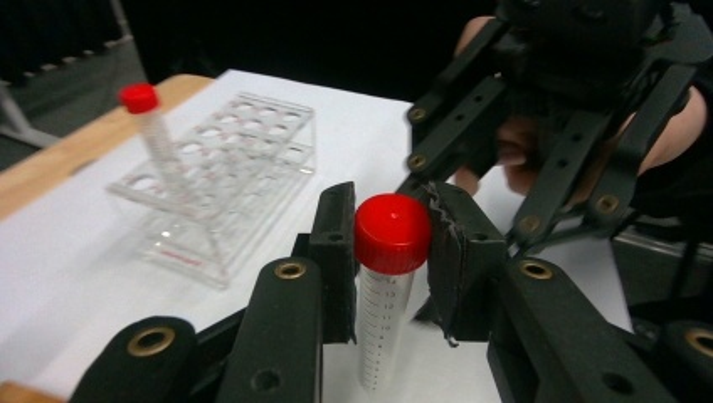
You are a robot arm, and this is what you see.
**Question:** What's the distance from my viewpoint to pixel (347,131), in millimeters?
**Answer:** ~437 mm.

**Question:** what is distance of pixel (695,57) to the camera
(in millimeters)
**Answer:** ~113 mm.

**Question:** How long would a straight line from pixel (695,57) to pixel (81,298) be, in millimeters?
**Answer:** ~353 mm.

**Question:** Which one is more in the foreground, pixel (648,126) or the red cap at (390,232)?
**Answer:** The red cap at (390,232).

